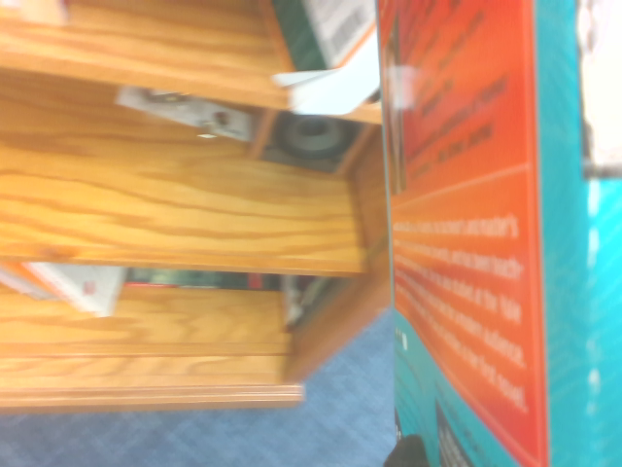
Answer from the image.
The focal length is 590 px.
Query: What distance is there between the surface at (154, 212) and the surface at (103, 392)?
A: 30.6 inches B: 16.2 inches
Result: B
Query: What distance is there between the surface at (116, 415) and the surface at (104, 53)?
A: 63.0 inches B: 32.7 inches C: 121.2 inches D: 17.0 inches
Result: B
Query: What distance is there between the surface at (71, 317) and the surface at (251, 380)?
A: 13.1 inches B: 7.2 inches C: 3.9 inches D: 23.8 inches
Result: A
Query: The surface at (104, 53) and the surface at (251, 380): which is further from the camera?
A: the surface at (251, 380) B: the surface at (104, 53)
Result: A
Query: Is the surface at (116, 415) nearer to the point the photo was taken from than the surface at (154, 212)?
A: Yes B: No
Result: B
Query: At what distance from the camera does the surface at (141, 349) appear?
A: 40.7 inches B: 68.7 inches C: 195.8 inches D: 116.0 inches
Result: A
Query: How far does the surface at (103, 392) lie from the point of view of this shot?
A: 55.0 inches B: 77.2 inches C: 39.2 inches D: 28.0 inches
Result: C
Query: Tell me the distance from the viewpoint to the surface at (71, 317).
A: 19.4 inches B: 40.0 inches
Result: B
